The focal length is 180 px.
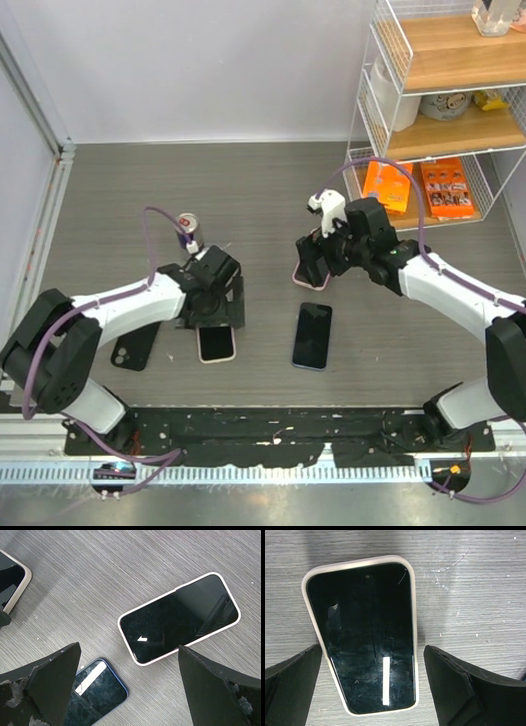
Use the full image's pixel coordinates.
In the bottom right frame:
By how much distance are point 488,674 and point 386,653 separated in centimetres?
7.7

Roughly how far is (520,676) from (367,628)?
183 mm

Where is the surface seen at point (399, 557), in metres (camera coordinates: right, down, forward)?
(0.003, -0.045, 0.113)

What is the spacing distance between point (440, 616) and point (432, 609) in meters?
0.01

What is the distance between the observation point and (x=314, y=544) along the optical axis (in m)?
0.11

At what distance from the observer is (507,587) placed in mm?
147

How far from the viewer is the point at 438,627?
155 mm

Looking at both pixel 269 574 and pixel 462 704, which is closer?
pixel 462 704

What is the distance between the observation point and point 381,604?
0.410ft

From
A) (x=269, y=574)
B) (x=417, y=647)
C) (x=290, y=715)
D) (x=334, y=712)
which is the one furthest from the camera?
(x=334, y=712)

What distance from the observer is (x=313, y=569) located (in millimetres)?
107

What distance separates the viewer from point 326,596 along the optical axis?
115mm

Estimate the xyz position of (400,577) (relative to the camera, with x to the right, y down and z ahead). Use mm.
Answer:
(3, -33, 118)

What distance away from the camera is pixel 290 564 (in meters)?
0.11

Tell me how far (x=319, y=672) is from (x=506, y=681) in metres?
0.14

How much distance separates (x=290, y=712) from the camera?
0.09m

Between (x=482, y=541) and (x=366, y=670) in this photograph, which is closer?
(x=482, y=541)

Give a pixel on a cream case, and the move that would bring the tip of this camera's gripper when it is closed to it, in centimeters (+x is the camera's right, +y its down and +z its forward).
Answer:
[363,632], offset (-0.7, -1.5, -1.4)
